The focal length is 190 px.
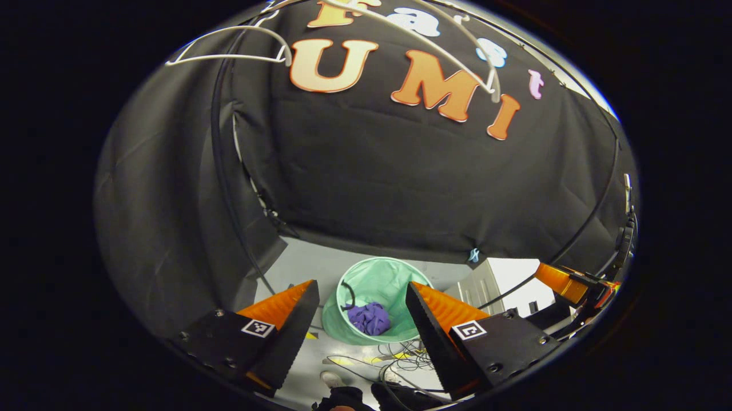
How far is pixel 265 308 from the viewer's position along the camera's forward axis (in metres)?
0.087

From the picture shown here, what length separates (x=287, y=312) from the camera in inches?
3.40

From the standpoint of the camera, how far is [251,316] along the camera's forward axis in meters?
0.073

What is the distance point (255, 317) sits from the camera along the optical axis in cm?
7.3

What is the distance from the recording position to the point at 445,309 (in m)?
0.094

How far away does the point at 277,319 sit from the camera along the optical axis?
0.076 meters
